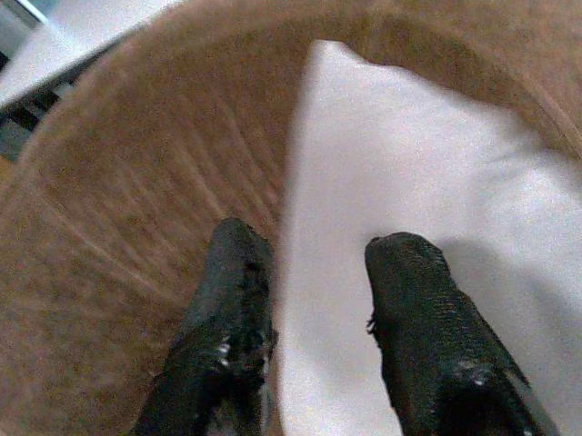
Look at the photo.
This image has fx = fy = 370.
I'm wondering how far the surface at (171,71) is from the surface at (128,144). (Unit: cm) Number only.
9.7
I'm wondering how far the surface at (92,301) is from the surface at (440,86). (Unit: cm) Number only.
48.9
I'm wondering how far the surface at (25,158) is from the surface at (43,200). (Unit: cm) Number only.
6.1
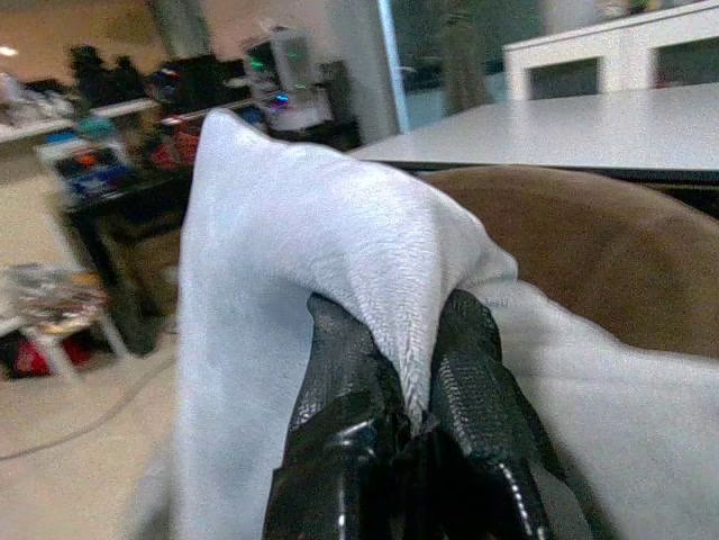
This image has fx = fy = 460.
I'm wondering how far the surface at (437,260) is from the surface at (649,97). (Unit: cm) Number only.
116.7
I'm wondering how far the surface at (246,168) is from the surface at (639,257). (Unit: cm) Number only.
52.9
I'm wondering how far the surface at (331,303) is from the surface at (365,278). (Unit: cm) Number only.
0.9
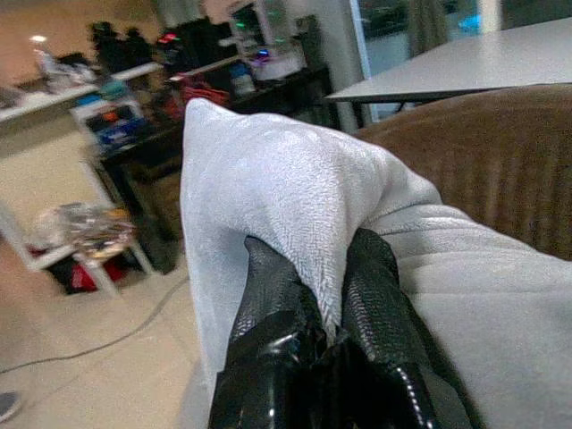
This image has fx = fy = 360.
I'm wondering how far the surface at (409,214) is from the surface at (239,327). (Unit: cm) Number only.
8.5
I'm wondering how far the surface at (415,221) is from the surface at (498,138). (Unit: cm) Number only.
56.3
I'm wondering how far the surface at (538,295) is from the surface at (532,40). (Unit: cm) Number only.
110.6
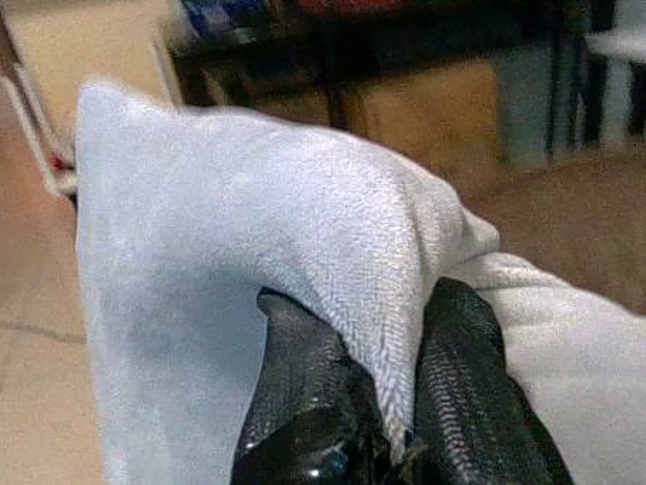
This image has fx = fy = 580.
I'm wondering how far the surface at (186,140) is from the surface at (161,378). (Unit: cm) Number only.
5.3
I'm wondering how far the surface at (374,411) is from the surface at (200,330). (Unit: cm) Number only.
6.0
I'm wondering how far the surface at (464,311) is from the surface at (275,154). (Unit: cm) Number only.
4.4
